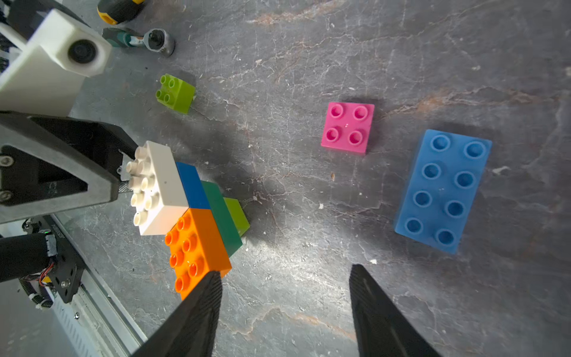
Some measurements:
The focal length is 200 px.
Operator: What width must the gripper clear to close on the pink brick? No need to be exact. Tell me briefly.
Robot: 3 cm wide.
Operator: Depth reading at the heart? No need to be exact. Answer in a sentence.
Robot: The depth is 14 cm.
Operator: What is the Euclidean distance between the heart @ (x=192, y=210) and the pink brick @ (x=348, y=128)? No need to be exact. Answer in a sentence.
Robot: The distance is about 12 cm.
